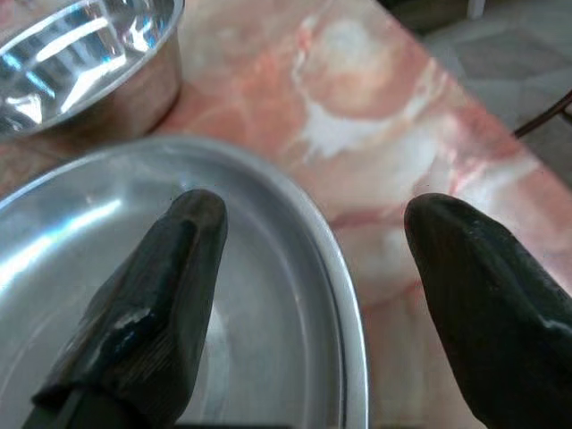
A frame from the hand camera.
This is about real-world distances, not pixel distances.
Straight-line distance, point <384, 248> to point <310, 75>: 12.2 cm.
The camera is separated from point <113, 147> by 16.4 cm.
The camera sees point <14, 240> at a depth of 16.3 cm.
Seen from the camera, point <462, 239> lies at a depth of 7.1 cm.
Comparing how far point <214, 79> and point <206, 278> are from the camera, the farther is point <214, 79>.
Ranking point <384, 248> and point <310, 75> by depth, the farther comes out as point <310, 75>.
